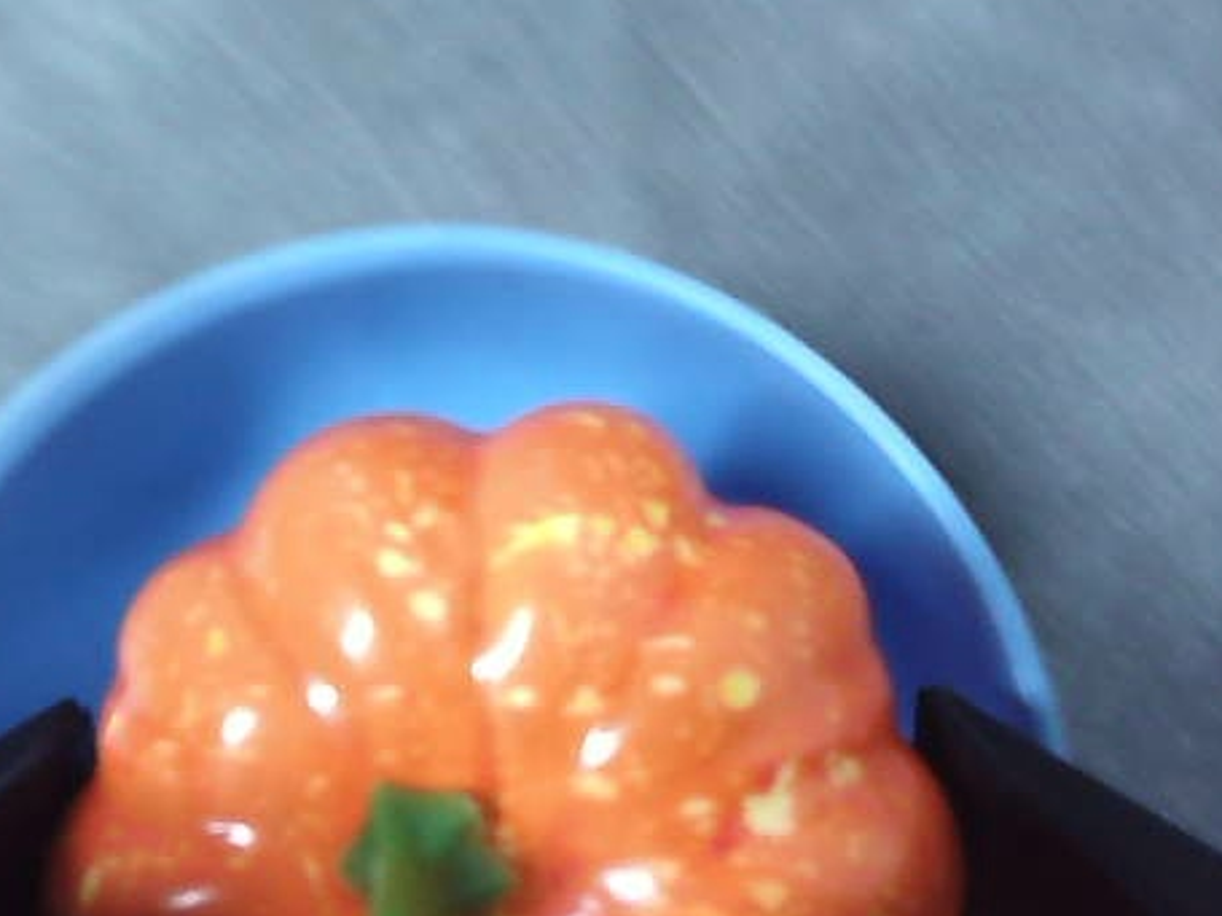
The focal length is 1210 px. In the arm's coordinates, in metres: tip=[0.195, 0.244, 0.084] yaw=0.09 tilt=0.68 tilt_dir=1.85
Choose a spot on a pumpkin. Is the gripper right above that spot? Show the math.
Pumpkin: at (508, 748)
Going straight down, the gripper lands at: (512, 735)
Error right in the image ≈ 0.004 m
Error up in the image ≈ -0.003 m
Image right, in the arm's axes = (cos(yaw), sin(yaw)) = (cos(0.09), sin(0.09)) = (0.996, 0.090)
Image up, in the arm's axes = (-sin(yaw), cos(yaw)) = (-0.090, 0.996)
Move = error right · image right + error up · image up = 0.004 · (0.996, 0.090) + (-0.003) · (-0.090, 0.996) = (0.004, -0.003) m
Goal = tip + move = (0.195, 0.244) + (0.004, -0.003) = (0.199, 0.241) m
Length of the move = √(0.004² + (-0.003)²) = 0.005 m
Lined up (within 0.02 m)? 0.005 < 0.02, so yes
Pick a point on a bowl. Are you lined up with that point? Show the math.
Bowl: at (25, 554)
Going straight down, the gripper lands at: (512, 735)
Error right in the image ≈ -0.062 m
Error up in the image ≈ 0.022 m
Image right, in the arm's axes = (cos(yaw), sin(yaw)) = (cos(0.09), sin(0.09)) = (0.996, 0.090)
Image up, in the arm's axes = (-sin(yaw), cos(yaw)) = (-0.090, 0.996)
Move = error right · image right + error up · image up = -0.062 · (0.996, 0.090) + 0.022 · (-0.090, 0.996) = (-0.064, 0.016) m
Goal = tip + move = (0.195, 0.244) + (-0.064, 0.016) = (0.131, 0.260) m
Length of the move = √((-0.064)² + 0.016²) = 0.066 m
Lined up (within 0.02 m)? 0.066 ≥ 0.02, so no
